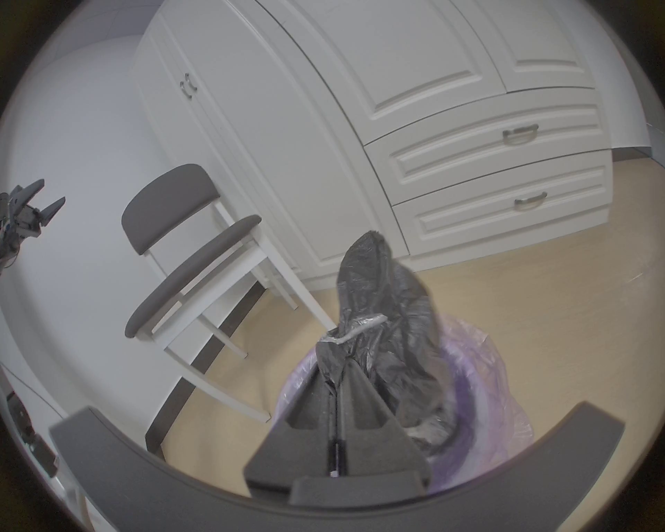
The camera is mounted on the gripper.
<question>Which is closer to where the photo was taken from, the surface at (416, 192) or the surface at (336, 206)? Format: JSON</question>
<answer>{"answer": "surface at (416, 192)"}</answer>
<question>What's the distance to the surface at (292, 135) from the camera position (m)? Format: JSON</question>
<answer>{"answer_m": 0.441}</answer>
<question>I'd like to know the distance between the surface at (341, 135) and the surface at (416, 192). Report lengths in m. Format: JSON</question>
<answer>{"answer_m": 0.251}</answer>
<question>How far is the surface at (242, 420) from where the picture was taken (m)? Format: JSON</question>
<answer>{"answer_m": 0.430}</answer>
<question>Find the distance between the surface at (310, 116) and the camera. Report lengths in m. Format: JSON</question>
<answer>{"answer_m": 0.396}</answer>
